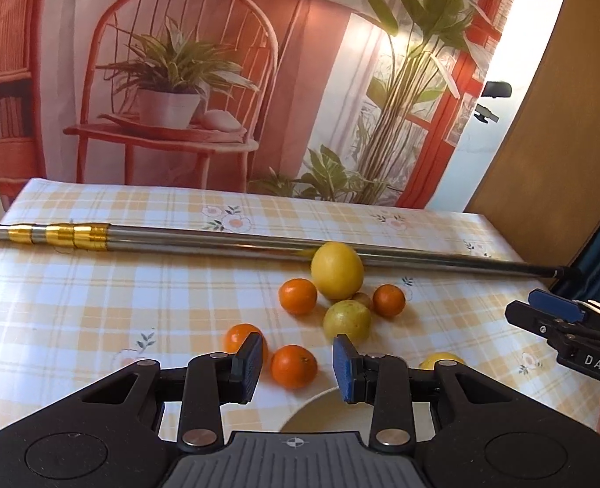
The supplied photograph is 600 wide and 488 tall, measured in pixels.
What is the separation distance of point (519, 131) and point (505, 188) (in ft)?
0.46

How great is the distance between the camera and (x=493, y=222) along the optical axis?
2.304ft

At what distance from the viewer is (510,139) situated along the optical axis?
61.2 cm

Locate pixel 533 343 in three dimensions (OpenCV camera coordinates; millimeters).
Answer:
(354, 145, 389)

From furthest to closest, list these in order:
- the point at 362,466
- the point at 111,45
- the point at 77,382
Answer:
the point at 111,45 > the point at 77,382 > the point at 362,466

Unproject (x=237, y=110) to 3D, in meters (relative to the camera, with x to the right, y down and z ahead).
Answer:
(-0.135, -0.291, 0.666)

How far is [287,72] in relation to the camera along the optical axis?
62.7 centimetres

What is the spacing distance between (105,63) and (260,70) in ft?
1.09

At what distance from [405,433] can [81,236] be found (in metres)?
0.35

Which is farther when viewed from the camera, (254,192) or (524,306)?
(254,192)

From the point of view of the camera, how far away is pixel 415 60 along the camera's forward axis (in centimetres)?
62.8

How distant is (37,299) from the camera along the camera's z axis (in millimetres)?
244

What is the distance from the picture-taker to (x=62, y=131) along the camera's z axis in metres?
0.58

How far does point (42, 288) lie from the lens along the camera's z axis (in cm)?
25.5

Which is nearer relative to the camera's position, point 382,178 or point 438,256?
point 438,256

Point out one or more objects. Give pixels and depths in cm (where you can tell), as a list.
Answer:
- cream plate (315, 410): 22.9 cm
- orange (294, 366): 24.9 cm
- long metal telescopic pole (222, 245): 34.9 cm
- big lemon (337, 270): 33.4 cm
- wooden panel (565, 120)
- checked tablecloth (82, 309): 25.7 cm

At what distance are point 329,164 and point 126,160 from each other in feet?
1.61

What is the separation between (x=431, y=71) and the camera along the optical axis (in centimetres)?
64.6
